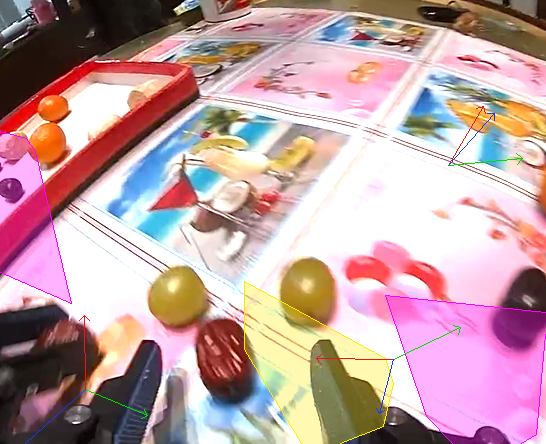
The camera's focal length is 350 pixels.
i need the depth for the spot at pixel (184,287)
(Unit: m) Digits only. 0.133
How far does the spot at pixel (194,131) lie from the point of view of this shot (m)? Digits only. 0.247
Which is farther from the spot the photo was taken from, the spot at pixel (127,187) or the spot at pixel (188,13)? spot at pixel (188,13)
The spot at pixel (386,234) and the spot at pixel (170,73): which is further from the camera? spot at pixel (170,73)
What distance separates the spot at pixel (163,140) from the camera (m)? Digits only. 0.248
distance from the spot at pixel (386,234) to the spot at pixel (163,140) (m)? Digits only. 0.175
